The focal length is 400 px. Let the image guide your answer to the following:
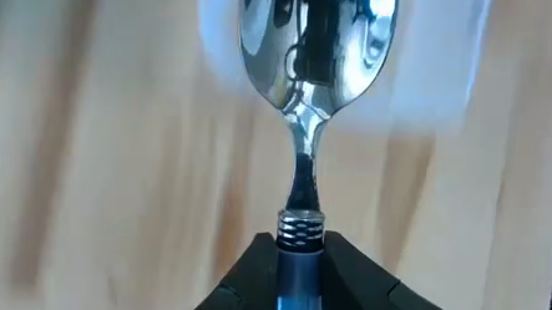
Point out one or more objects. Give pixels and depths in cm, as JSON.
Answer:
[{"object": "silver spoon", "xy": [319, 31], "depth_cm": 9.0}]

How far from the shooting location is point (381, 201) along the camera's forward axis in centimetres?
24.9

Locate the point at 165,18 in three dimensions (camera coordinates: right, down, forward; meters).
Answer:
(-0.062, -0.077, 0.229)

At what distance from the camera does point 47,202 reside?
21.0cm

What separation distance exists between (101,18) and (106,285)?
14.7 cm

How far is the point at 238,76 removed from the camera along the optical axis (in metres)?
0.23

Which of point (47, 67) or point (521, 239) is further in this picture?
point (521, 239)

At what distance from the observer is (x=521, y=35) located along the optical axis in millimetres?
276

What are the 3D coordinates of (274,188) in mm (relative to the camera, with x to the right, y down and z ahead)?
(-1, 20, 235)

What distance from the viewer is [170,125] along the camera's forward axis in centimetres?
22.6

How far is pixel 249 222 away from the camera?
23.1 cm

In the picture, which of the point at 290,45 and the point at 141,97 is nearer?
the point at 290,45

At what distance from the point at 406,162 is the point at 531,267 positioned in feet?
0.37

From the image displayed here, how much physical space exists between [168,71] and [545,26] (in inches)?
9.76

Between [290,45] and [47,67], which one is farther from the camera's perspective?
[47,67]

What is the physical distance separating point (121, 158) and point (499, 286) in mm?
249

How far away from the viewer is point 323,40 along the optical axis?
0.09 m

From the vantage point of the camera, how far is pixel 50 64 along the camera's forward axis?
0.21 meters
